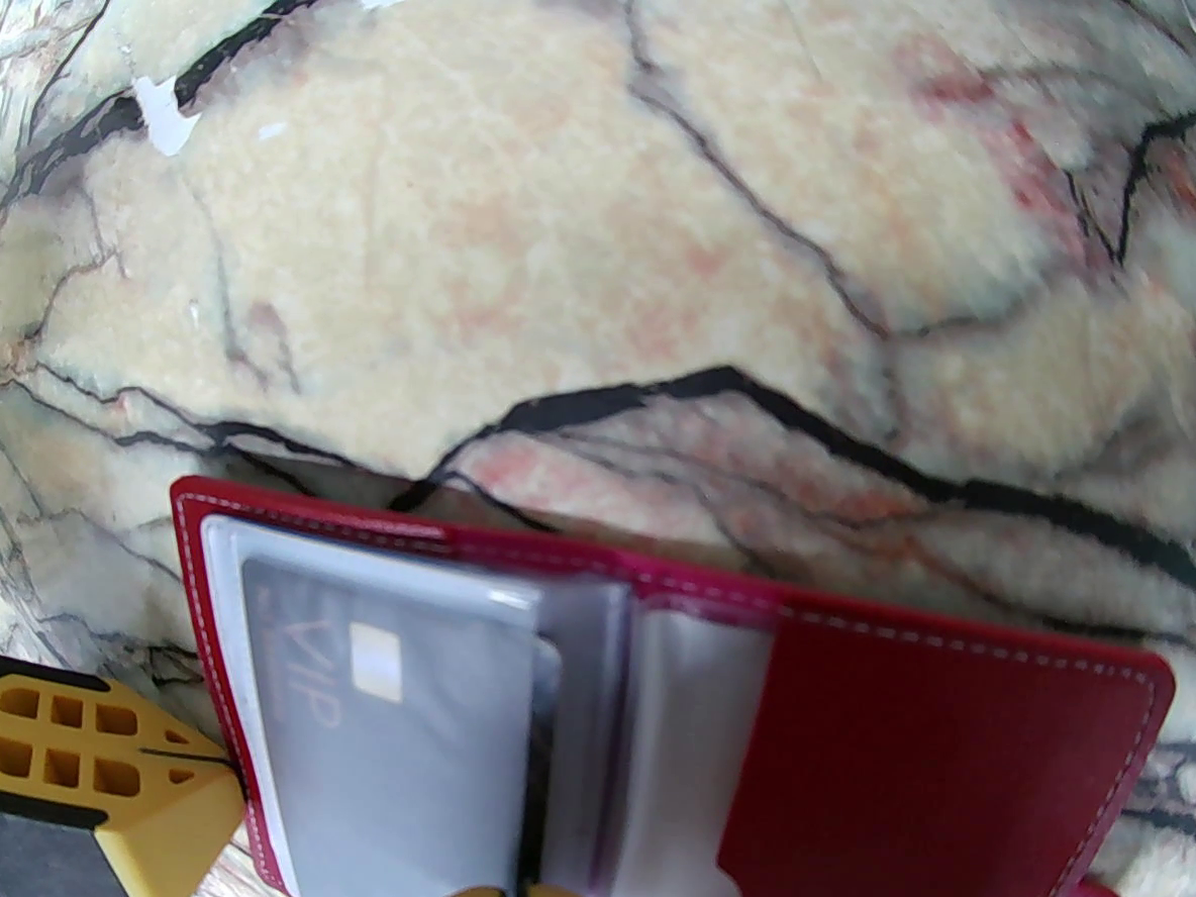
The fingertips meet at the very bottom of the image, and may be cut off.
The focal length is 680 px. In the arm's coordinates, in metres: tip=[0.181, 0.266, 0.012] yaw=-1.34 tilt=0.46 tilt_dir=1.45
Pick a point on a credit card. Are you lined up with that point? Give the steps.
Credit card: pixel (407, 755)
Where the gripper would land: (534, 858)
Gap right in the image ≈ -0.021 m
Gap up in the image ≈ 0.013 m
Image right, in the arm's axes = (cos(yaw), sin(yaw)) = (cos(-1.34), sin(-1.34)) = (0.229, -0.973)
Image up, in the arm's axes = (-sin(yaw), cos(yaw)) = (0.973, 0.229)
Move = gap right × image right + gap up × image up = -0.021 × (0.229, -0.973) + 0.013 × (0.973, 0.229) = (0.008, 0.023) m
Target = tip + move = (0.181, 0.266) + (0.008, 0.023) = (0.189, 0.289) m
Distance to move = √(0.008² + 0.023²) = 0.024 m
Lined up (within 0.02 m)? 0.024 ≥ 0.02, so no
